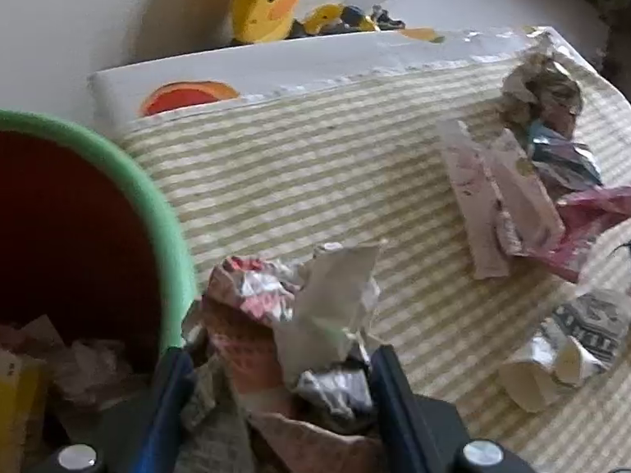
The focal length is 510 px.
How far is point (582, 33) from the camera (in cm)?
169.6
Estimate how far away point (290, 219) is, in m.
0.276
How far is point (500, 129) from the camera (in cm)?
37.4
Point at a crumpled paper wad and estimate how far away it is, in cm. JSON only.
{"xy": [294, 358], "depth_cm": 9.5}
